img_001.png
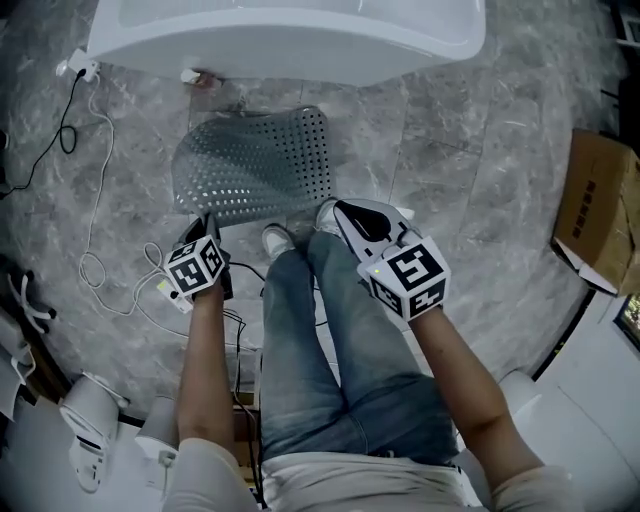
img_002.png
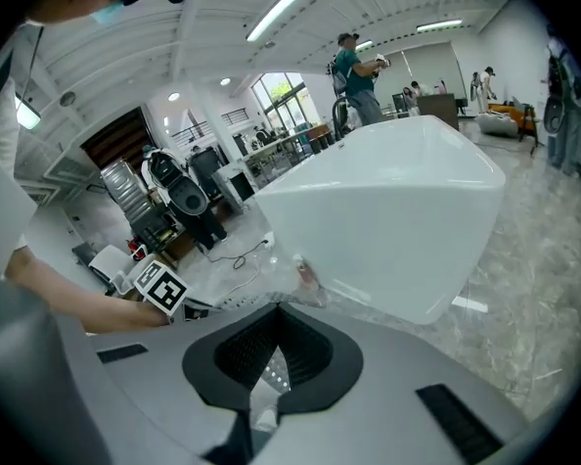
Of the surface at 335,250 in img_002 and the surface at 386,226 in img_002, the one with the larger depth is the surface at 335,250 in img_002.
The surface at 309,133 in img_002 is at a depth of 355.2 cm.
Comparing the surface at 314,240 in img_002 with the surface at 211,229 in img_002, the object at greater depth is the surface at 211,229 in img_002.
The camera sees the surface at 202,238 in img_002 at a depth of 177.8 cm.
